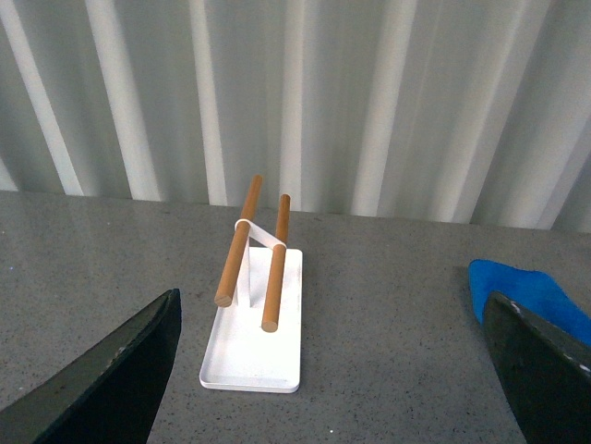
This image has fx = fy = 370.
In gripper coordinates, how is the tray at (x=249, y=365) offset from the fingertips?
2.3 inches left / 10.6 inches down / 7.9 inches forward
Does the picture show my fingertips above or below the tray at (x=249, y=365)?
above
